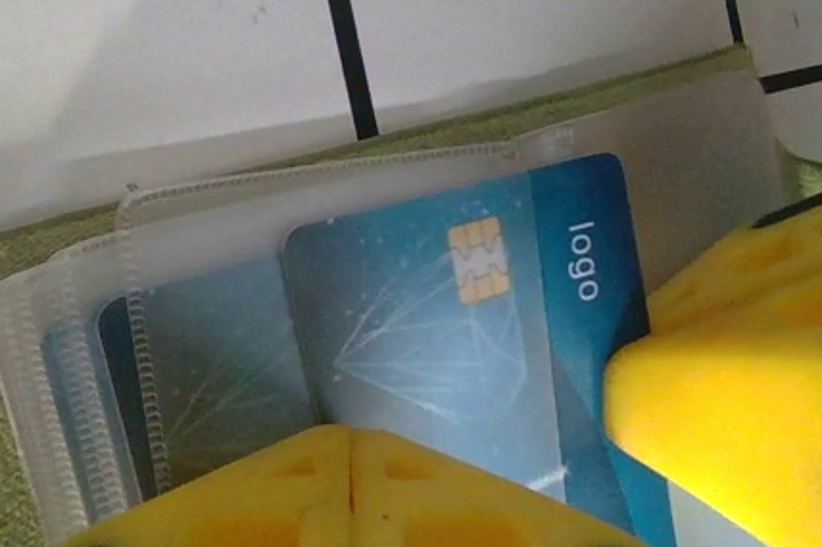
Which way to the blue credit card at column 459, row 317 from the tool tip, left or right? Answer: Right
